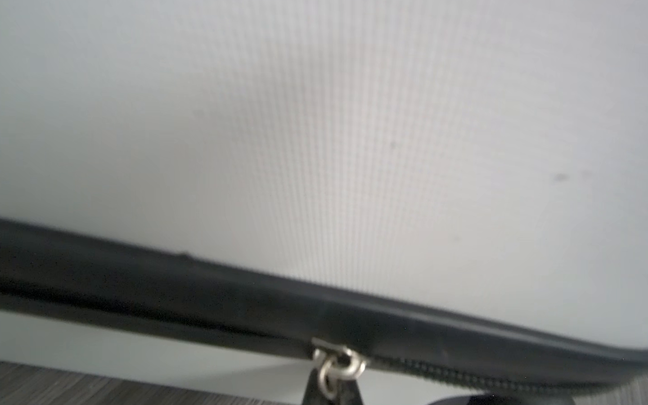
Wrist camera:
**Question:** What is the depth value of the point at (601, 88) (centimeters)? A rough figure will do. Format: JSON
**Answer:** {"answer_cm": 4}

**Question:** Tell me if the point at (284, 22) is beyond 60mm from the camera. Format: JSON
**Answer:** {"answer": false}

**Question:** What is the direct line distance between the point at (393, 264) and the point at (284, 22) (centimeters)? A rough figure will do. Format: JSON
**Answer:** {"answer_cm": 4}

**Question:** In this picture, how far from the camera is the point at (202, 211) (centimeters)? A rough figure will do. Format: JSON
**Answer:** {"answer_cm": 6}

